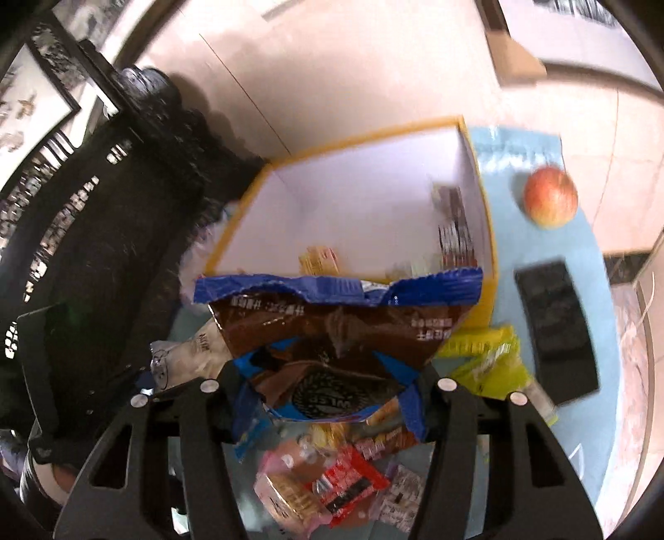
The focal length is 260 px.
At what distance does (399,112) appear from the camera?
0.401 m

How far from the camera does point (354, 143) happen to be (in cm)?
32.4

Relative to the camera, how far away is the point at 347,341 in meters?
0.072

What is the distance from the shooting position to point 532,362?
0.178 m

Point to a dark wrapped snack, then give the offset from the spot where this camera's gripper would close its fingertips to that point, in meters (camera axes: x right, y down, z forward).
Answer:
(455, 220), offset (0.146, -0.097, 0.141)

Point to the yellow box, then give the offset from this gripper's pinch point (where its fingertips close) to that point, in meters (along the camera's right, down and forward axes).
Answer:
(365, 191), offset (0.058, -0.168, 0.271)

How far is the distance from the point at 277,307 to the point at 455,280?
4.9 cm

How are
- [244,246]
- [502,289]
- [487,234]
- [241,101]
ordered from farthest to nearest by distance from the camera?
[241,101], [244,246], [502,289], [487,234]

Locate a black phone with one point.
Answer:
(556, 324)

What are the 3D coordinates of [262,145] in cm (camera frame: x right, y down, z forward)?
(-15.7, -29.6, 52.9)

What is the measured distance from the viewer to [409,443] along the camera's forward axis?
0.189 meters

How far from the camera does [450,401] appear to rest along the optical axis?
6.4 cm

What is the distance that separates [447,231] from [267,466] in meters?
0.356

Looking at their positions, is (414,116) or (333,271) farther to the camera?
(414,116)

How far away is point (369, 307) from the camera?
2.66 inches

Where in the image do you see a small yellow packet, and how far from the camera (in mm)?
[320, 258], 326 mm

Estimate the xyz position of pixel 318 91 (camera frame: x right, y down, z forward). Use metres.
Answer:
(-0.020, -0.342, 0.396)

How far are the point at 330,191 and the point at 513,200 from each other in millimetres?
298

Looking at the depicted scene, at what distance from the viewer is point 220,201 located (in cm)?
56.7

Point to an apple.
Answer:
(550,202)

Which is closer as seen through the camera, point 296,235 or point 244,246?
point 244,246

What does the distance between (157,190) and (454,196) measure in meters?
0.570
